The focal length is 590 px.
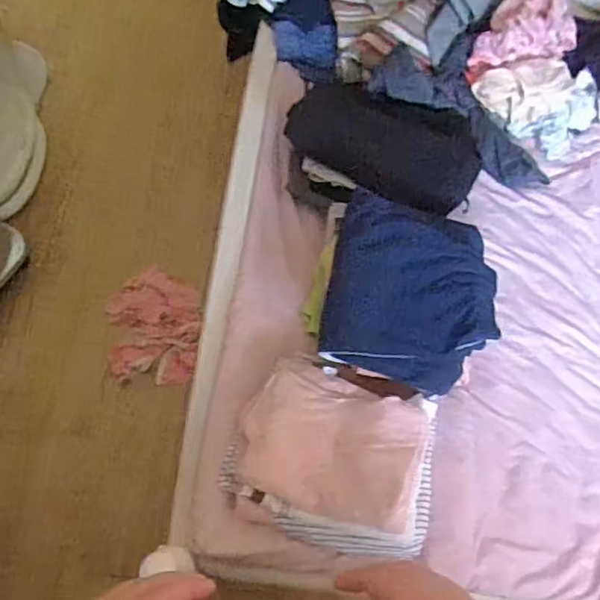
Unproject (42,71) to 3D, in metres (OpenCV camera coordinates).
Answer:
(-0.695, -0.619, 1.590)

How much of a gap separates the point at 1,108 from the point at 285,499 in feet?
3.861

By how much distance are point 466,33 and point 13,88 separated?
109.0cm

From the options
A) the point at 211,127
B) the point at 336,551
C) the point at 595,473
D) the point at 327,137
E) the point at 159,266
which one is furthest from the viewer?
the point at 211,127

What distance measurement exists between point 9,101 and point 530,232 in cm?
124.4

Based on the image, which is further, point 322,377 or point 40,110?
point 40,110

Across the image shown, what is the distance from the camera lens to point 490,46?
1.120 metres

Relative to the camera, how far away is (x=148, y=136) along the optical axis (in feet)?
5.320

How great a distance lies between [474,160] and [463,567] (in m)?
0.650

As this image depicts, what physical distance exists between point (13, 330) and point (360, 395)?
34.01 inches

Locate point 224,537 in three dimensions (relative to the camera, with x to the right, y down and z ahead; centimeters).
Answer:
(-10.4, 32.7, 80.8)

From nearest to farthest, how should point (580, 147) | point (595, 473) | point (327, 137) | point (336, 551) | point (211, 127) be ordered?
point (336, 551)
point (595, 473)
point (327, 137)
point (580, 147)
point (211, 127)

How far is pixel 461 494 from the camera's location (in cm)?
86.3

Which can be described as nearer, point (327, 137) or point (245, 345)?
point (245, 345)

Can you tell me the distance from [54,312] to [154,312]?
225 millimetres

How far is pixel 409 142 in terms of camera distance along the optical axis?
3.442 ft

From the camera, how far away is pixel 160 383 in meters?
1.309

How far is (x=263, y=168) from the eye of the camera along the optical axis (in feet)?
3.480

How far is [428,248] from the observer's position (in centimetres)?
87.2

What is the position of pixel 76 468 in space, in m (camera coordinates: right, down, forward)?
(-0.479, 0.361, 1.260)

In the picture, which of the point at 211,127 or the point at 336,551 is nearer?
the point at 336,551

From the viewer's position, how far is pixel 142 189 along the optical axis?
155.6 centimetres

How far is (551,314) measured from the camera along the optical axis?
102.1 centimetres
